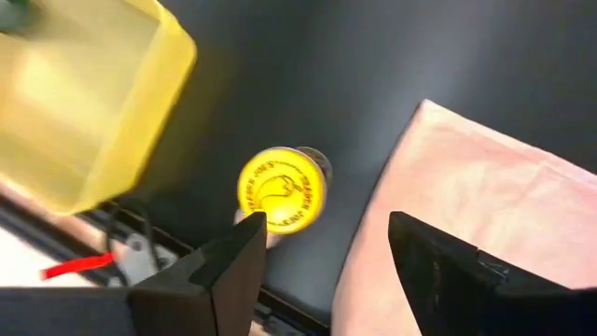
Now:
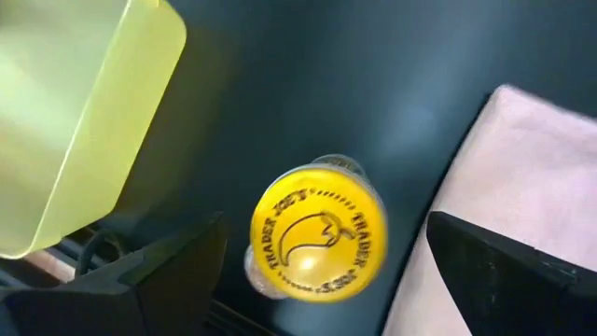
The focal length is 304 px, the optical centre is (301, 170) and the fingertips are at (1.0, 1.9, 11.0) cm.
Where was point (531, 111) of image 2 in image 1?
[444, 119]
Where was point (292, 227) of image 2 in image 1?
[265, 183]
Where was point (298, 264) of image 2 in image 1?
[268, 207]
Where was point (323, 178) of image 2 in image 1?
[285, 154]
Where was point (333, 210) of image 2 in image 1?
[289, 174]
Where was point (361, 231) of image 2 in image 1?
[306, 187]
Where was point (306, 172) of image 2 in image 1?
[276, 150]
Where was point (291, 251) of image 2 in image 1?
[263, 199]
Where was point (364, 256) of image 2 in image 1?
[308, 202]
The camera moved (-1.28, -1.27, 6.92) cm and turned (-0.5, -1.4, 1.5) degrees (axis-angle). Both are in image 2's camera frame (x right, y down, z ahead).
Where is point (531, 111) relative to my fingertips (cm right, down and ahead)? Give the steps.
Same point in image 1: (444, 119)
Lens distortion: small
With the camera's turn undone = (444, 119) rotated by (0.5, 1.4, -1.5) degrees = (452, 112)
Shift in x = 452 - 531 = -79 px
Pixels from centre = 452 - 301 = 151 px
Depth = (focal length × move right - pixels from centre × move ahead) / shift = (304 × (-1.28) - 151 × 6.92) / (-79) = (-389.12 - 1044.92) / (-79) = -1434.04 / (-79) = 18.2 cm
Right of the camera ≈ 14.0 cm
Down from the camera ≈ -3.6 cm
From the fingertips = (right, down, depth) - fingertips = (14.0, -3.6, 18.2) - (1.0, 1.9, 11.0) = (13.0, -5.5, 7.2) cm
If I closed now, would that point be between the fingertips? no
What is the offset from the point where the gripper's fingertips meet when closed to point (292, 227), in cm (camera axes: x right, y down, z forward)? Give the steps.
Same point in image 1: (265, 183)
Lens distortion: small
With the camera's turn undone = (265, 183) rotated by (0.5, 1.4, -1.5) degrees = (273, 181)
Shift in y = 181 - 227 = -46 px
Pixels from centre = 181 - 170 = 11 px
Depth = (focal length × move down - pixels from centre × move ahead) / shift = (304 × (-1.27) - 11 × 6.92) / (-46) = (-386.08 - 76.12) / (-46) = -462.2 / (-46) = 10.0 cm
Right of the camera = (x - centre x) × depth / focal length = (292 - 301) × 10.0 / 304 = -0.3 cm
Down from the camera = (y - centre y) × depth / focal length = (227 - 170) × 10.0 / 304 = 1.9 cm
From the fingertips = (right, down, depth) - fingertips = (-0.3, 1.9, 10.0) - (1.0, 1.9, 11.0) = (-1.3, 0.0, -1.0) cm
If I closed now, would that point be between the fingertips? yes
